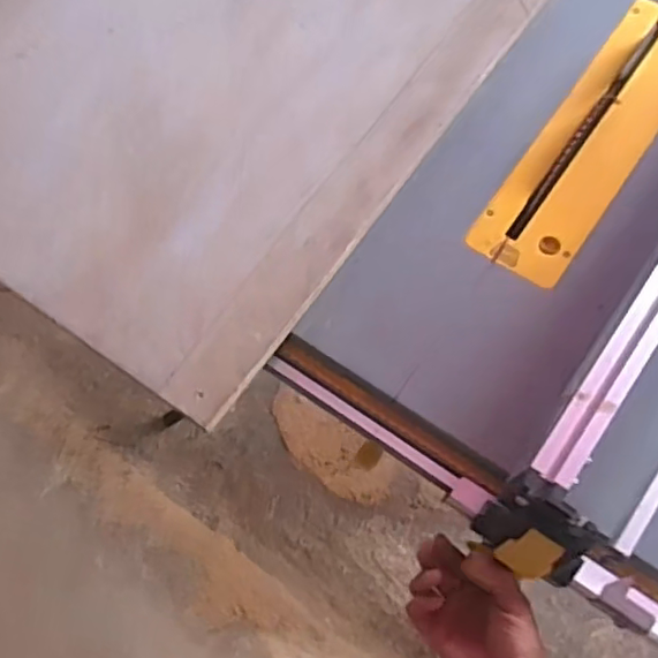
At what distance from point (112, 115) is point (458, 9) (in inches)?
15.06

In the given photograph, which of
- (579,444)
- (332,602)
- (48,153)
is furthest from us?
(332,602)

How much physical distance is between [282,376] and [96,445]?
96.7cm

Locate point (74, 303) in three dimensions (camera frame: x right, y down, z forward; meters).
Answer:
(-0.240, -0.023, 0.627)

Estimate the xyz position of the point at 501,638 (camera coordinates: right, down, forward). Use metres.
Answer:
(0.144, 0.265, 0.598)

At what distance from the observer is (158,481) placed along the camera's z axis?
1.470 m

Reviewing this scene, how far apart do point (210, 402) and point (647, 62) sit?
1.893ft

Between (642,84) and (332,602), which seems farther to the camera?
(332,602)

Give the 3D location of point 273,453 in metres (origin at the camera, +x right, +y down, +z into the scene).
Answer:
(-0.125, 0.273, 1.489)

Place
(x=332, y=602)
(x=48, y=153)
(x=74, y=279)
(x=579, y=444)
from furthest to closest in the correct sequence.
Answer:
(x=332, y=602) > (x=48, y=153) > (x=74, y=279) > (x=579, y=444)

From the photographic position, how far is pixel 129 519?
1.391m

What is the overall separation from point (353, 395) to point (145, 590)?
896 mm

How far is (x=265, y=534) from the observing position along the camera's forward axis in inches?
56.88

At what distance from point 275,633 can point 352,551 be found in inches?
9.01

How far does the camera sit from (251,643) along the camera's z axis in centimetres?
129.2

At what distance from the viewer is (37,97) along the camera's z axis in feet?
2.409

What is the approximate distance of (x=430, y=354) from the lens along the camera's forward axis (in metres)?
0.657

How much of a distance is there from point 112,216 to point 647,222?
1.686 ft

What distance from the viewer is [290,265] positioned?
0.656m

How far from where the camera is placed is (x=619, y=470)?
0.604 meters

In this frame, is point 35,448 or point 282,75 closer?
point 282,75

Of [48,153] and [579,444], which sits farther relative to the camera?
[48,153]

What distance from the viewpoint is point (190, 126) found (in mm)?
724
